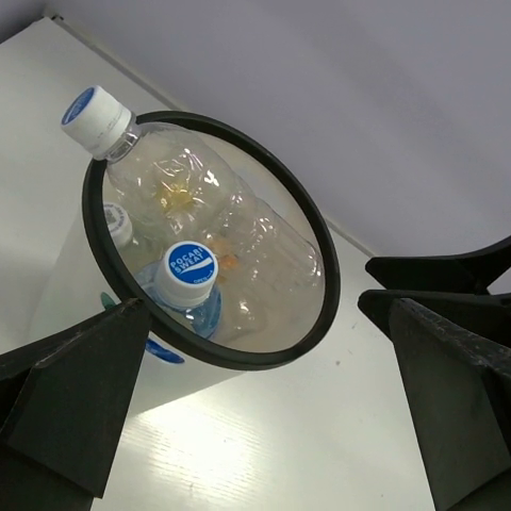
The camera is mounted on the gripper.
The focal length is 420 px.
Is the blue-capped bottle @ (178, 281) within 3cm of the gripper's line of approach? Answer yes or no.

no

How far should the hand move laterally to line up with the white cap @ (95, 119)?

left: 8.2cm

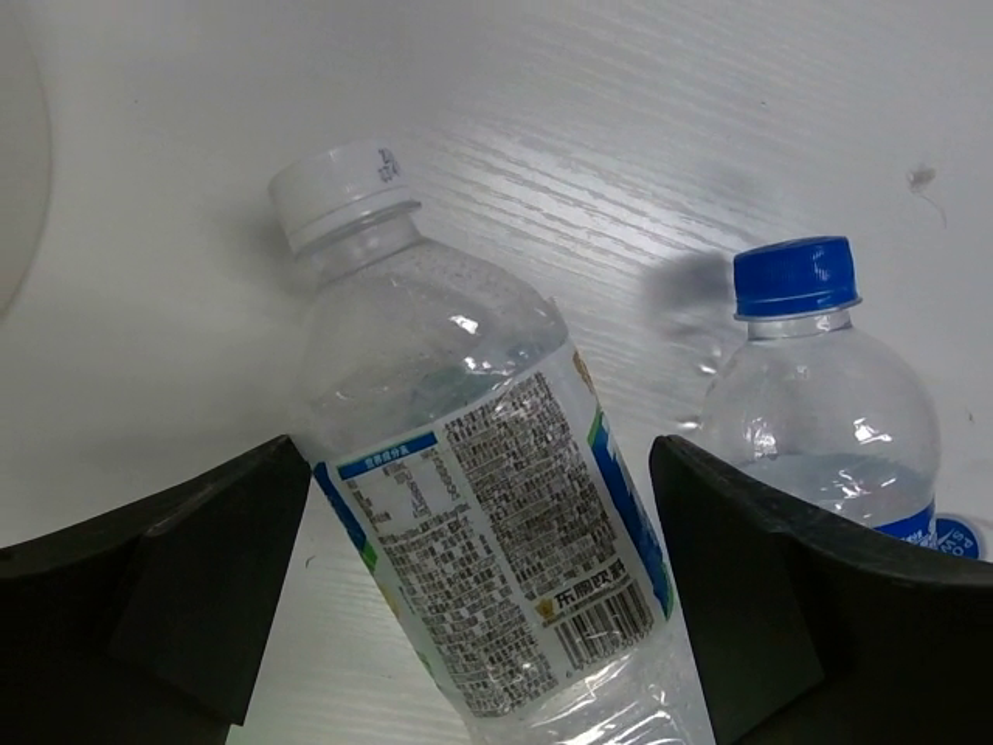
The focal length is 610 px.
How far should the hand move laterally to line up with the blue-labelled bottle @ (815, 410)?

right: 8.8cm

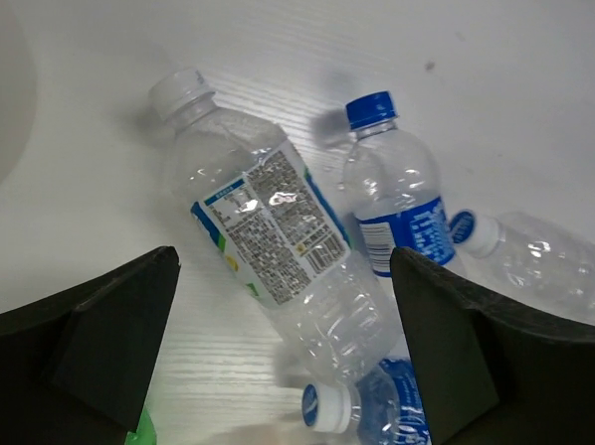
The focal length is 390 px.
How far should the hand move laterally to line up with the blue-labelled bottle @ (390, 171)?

right: 6.3cm

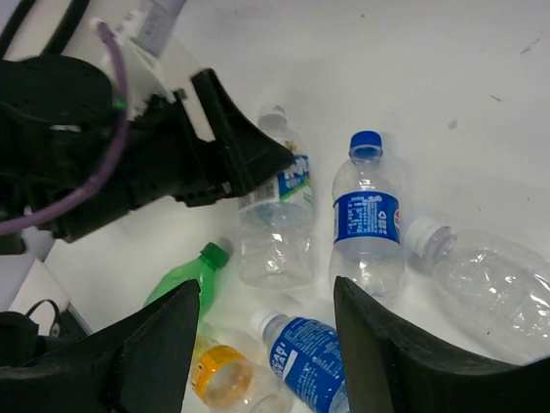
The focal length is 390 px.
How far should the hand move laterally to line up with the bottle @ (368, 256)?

right: 7.7cm

